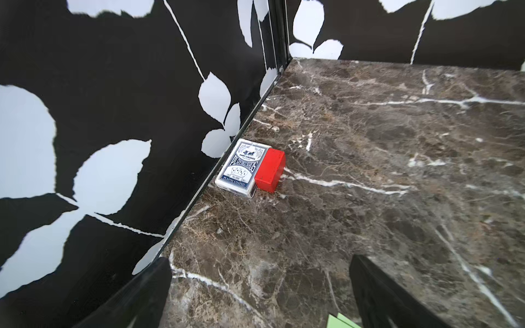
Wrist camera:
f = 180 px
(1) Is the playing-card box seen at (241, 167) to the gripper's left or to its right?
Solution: left
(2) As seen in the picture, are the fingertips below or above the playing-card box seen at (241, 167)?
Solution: below
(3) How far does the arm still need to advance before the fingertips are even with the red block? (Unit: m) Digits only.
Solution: 0.179
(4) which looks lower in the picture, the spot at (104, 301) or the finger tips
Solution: the spot at (104, 301)
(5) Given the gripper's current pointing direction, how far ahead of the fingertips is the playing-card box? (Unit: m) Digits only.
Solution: 0.203
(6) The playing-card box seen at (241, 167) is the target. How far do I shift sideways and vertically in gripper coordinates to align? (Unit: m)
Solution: left: 0.027 / down: 0.061
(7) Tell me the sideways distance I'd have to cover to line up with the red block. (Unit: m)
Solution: right: 0.019
